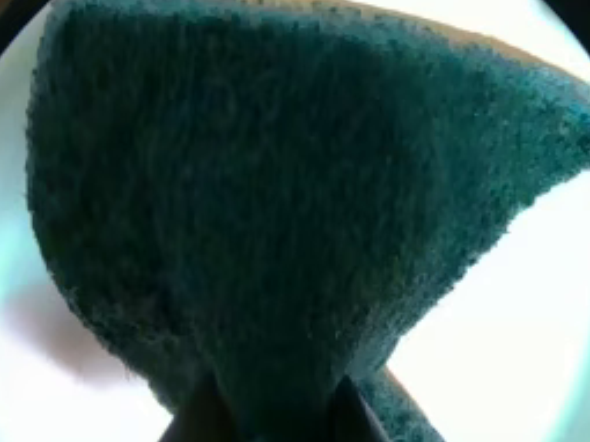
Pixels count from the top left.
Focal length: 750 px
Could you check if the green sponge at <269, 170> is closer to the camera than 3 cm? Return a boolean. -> False
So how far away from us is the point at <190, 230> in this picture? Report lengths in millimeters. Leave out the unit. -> 81
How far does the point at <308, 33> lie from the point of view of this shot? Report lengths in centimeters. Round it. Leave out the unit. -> 8
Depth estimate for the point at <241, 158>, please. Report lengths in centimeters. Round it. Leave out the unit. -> 8
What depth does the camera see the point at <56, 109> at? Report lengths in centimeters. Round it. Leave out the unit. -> 8
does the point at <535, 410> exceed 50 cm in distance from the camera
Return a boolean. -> False
